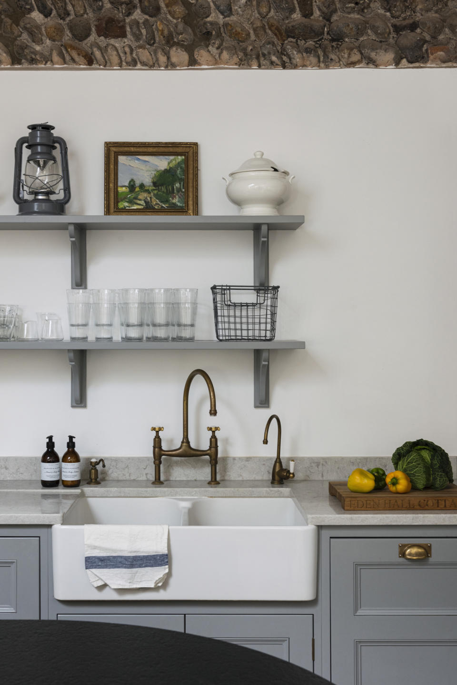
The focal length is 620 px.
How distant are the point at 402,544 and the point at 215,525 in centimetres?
66

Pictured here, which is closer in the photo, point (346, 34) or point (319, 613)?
point (319, 613)

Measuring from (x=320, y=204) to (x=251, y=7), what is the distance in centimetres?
80

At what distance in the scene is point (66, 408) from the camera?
7.95ft

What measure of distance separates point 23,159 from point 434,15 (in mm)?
1693

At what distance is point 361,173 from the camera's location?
2436mm

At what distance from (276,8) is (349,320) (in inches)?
48.7

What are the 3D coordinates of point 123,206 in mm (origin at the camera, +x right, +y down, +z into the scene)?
(-404, -520, 2391)

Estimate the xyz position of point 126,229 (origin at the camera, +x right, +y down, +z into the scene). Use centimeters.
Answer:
(-39, -43, 240)

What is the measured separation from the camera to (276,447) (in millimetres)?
2436

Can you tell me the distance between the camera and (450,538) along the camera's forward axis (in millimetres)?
1908

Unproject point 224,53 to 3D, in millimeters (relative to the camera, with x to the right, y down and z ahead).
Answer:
(-16, -1124, 2428)

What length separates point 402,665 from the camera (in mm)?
1862

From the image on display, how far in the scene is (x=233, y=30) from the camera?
7.92ft

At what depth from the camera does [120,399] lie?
7.97 feet

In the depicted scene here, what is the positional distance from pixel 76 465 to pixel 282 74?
5.52ft

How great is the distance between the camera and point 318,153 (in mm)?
2439

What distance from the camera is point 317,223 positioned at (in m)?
2.44

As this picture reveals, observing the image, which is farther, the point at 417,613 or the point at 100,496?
the point at 100,496

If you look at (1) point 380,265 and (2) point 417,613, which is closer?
(2) point 417,613

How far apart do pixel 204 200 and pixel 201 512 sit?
1.18 meters
